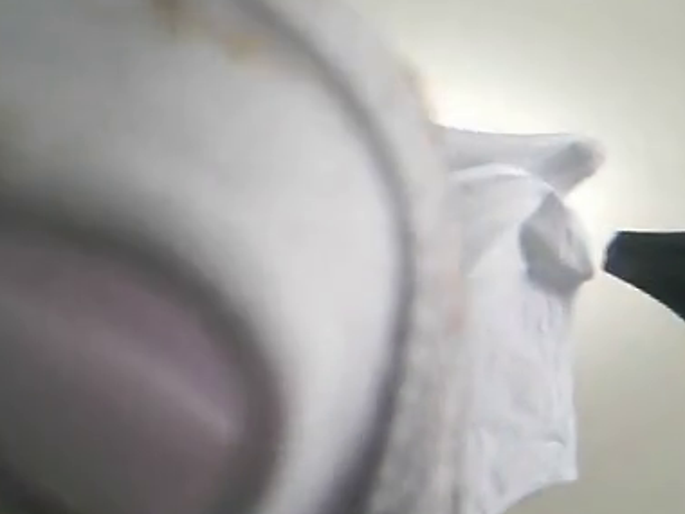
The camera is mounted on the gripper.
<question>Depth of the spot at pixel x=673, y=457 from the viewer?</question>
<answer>0.750m</answer>
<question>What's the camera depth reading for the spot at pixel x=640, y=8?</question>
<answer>0.698m</answer>
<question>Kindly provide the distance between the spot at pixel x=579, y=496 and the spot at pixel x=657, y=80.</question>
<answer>0.342m</answer>
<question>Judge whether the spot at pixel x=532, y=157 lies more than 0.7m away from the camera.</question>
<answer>no</answer>
